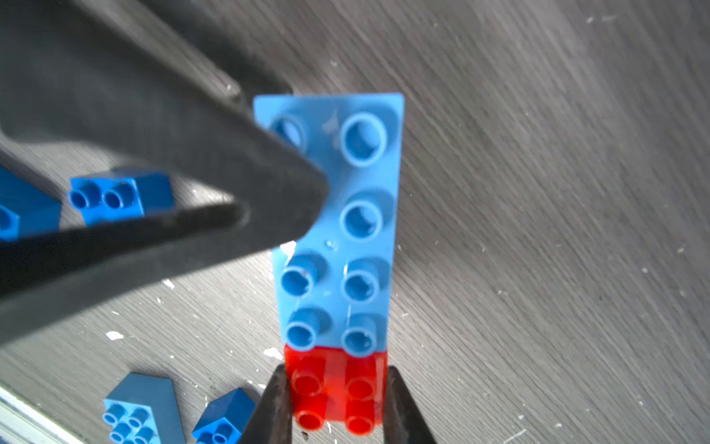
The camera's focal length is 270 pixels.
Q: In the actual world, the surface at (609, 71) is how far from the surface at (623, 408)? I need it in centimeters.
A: Estimated: 16.1 cm.
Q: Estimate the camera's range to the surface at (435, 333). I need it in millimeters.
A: About 141 mm.
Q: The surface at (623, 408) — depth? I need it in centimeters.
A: It's about 14.5 cm away.
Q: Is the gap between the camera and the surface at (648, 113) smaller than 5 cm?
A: no
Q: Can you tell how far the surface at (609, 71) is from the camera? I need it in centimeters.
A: Close to 9.9 cm.
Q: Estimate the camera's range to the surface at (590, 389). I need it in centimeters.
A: 14.3 cm, roughly.
